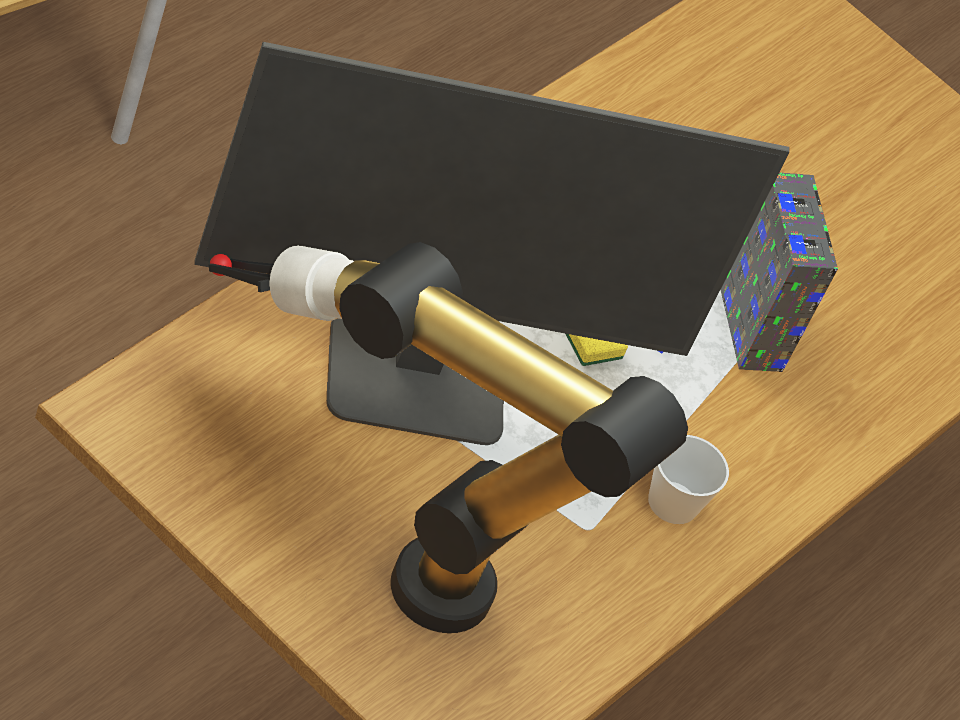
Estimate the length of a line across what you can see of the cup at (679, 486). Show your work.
Physical span ≈ 10.8 cm
Edge pixels: (654, 512), (717, 449)
Apparent span = √((717 - 654)² + (512 - 449)²) = 89 px
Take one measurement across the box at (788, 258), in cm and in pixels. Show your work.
Physical span ≈ 24.0 cm
Edge pixels: (737, 363), (819, 198)
Apparent span = √((819 - 737)² + (363 - 198)²) = 184 px
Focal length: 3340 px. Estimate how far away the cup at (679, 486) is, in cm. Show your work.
Distance from the camera = focal length · physical span / apparent span = 3340 · 10.8 / 89 = 405.3 cm
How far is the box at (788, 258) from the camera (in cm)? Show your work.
Distance from the camera = focal length · physical span / apparent span = 3340 · 24.0 / 184 = 435.7 cm
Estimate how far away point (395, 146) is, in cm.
375.5
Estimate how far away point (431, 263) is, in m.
3.639
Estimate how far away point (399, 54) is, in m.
5.664
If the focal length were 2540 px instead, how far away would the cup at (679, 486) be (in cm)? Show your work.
Distance from the camera = focal length · physical span / apparent span = 2540 · 10.8 / 89 = 308.2 cm
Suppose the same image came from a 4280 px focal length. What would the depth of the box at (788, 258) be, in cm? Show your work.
Distance from the camera = focal length · physical span / apparent span = 4280 · 24.0 / 184 = 558.3 cm
